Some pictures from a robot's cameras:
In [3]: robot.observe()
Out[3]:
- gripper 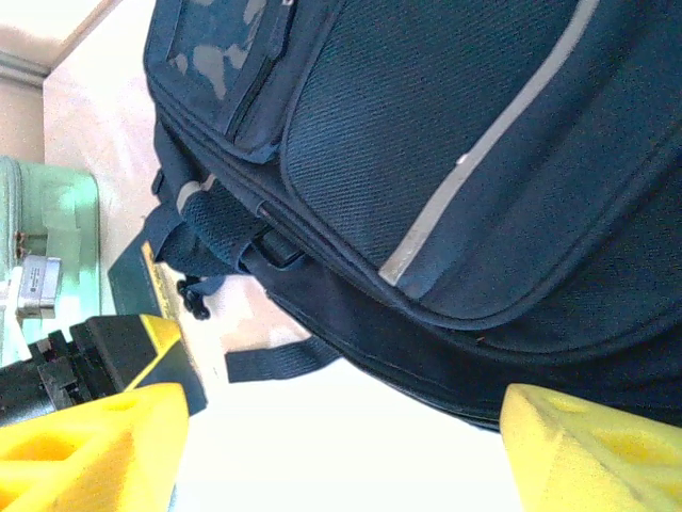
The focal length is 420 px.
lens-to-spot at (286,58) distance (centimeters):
24
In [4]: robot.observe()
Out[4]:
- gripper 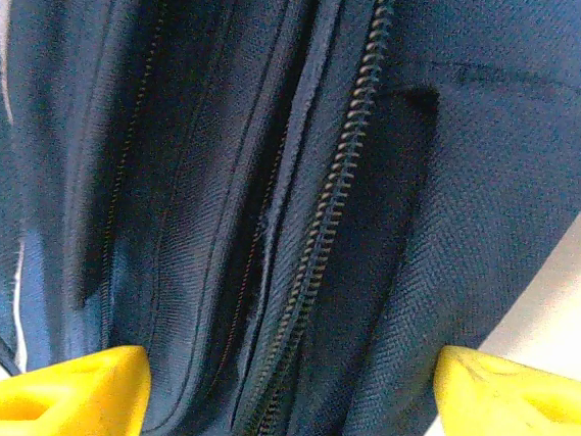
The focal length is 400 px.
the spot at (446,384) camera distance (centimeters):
9
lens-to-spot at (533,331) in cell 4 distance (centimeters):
12
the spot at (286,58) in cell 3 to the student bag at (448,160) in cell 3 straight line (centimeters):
13
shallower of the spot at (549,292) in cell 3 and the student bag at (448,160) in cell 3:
spot at (549,292) in cell 3
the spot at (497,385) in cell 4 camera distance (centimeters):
7
